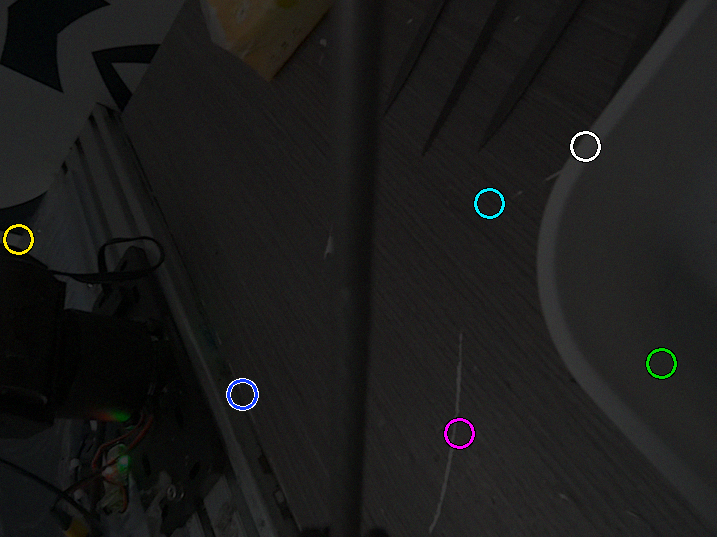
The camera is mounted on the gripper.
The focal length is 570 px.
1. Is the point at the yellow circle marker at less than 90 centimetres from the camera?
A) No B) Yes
B)
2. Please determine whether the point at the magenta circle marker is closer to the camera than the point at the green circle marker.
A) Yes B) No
B)
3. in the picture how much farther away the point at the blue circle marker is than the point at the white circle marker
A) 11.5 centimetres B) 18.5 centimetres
B)
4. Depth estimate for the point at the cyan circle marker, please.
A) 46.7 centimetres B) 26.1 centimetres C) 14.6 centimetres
B)
